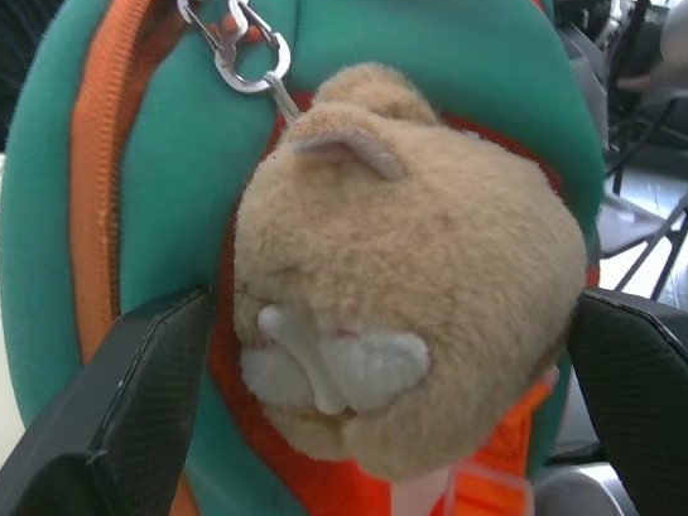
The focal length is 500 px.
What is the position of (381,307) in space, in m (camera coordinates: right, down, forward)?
(0.006, 0.008, 0.080)

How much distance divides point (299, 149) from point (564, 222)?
48 mm

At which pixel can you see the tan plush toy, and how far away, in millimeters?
(409,276), 78 millimeters

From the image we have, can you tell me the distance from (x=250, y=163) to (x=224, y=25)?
28 mm

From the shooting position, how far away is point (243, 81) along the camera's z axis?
9.9 cm

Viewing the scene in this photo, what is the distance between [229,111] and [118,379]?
0.058 meters

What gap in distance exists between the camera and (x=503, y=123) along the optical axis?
0.368 feet

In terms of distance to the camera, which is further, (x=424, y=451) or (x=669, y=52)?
(x=669, y=52)

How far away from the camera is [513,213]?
83mm

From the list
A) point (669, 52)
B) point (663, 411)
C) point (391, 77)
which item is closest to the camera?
point (663, 411)

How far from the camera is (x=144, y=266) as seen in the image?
9.4 centimetres

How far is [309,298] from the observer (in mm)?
88

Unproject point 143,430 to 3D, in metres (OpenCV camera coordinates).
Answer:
(-0.026, 0.023, 0.064)

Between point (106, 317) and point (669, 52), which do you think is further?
point (669, 52)

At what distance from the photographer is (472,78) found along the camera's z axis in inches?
4.29

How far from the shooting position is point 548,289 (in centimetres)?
8.5

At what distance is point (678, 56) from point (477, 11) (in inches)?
9.74

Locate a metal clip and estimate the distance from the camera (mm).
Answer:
(231, 43), 99 mm

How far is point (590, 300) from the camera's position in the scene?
0.089 meters
